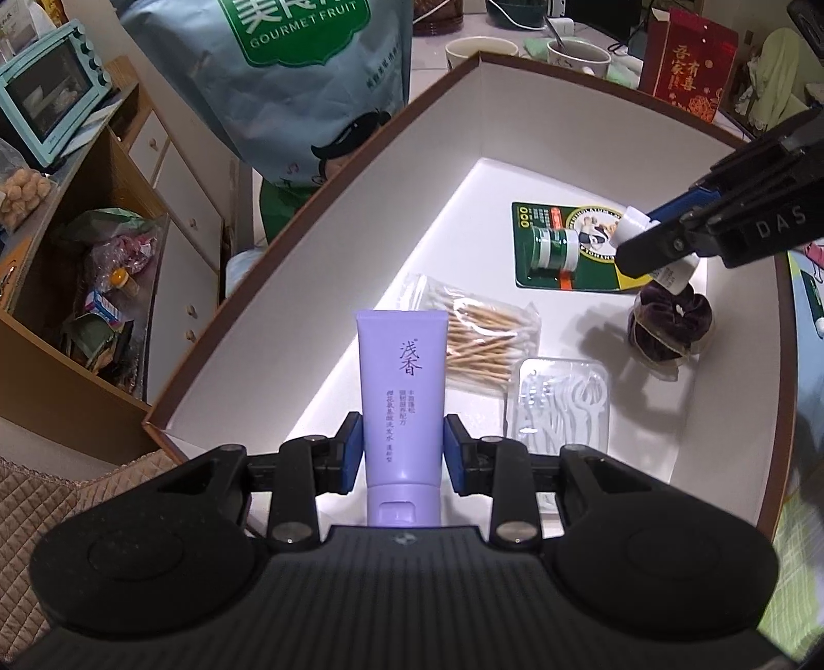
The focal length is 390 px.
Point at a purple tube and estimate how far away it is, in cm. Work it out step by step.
Location: (399, 391)
Endpoints: (362, 418), (443, 418)
Size in pixels = 443 − 362 = 81 px
Actual size ≈ 3.1 cm
Distance = focal length × actual size / size in pixels = 390 × 3.1 / 81 = 14.9 cm
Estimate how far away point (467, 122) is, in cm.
28.9
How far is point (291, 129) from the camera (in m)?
0.216
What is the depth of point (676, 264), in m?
0.151
